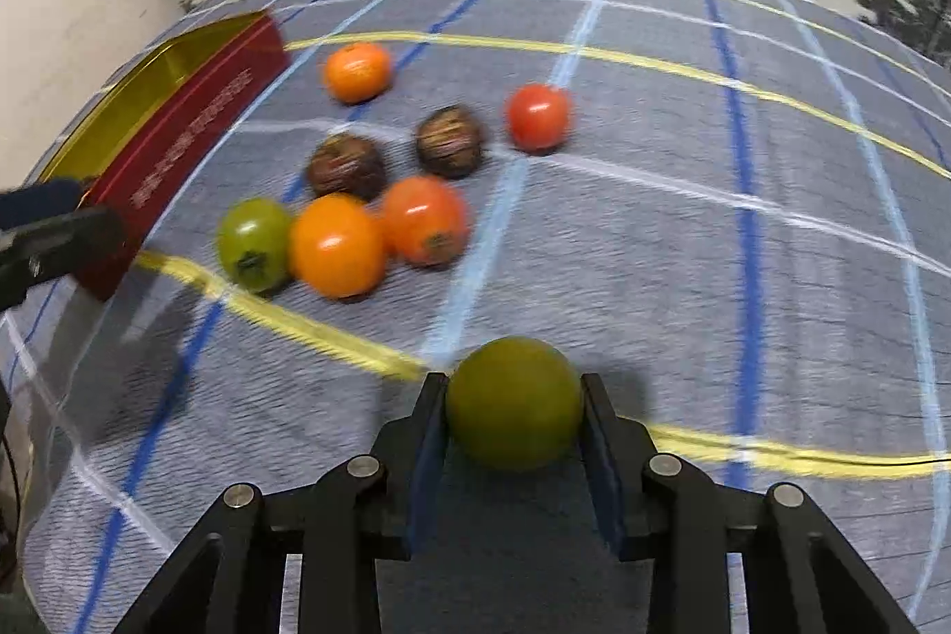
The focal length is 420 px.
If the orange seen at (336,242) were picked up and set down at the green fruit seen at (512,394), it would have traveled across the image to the right.
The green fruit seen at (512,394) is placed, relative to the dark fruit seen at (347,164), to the right in this shot.
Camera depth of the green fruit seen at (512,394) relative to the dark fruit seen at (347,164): closer.
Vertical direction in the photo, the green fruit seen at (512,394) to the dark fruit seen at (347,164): up.
